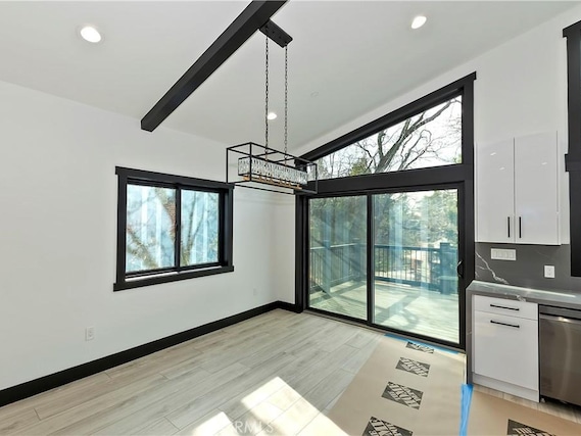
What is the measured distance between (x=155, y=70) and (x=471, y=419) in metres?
4.01

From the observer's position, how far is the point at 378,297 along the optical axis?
4.32 metres

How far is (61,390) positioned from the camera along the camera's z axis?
2584 mm

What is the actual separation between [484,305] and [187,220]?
361 cm

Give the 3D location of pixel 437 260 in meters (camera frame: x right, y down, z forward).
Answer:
(1.90, 0.55, 3.82)

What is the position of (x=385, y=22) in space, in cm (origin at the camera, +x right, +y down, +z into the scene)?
(85, -176, 263)

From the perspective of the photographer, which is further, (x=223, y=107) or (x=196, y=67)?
(x=223, y=107)

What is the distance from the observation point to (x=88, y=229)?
2.87 metres

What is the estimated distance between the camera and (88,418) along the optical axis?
2.23 m

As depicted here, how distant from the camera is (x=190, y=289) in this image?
3.83 metres

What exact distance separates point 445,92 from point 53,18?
13.2 feet

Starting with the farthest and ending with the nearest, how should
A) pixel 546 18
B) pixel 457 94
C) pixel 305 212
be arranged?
pixel 305 212, pixel 457 94, pixel 546 18

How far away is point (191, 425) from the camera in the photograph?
7.18ft

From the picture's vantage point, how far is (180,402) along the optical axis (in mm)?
2462

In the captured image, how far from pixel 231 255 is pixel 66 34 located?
124 inches

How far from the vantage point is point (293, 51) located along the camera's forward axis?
2763 mm

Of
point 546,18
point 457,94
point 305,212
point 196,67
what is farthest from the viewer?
point 305,212

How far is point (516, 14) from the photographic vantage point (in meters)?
2.92

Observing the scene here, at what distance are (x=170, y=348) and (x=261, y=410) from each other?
1.70 m

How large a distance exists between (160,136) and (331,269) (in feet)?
10.6

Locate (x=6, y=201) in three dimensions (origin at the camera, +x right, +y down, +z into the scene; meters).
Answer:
(-2.44, -0.14, 2.36)

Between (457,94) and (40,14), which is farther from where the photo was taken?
(457,94)

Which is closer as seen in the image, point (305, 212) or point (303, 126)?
point (303, 126)
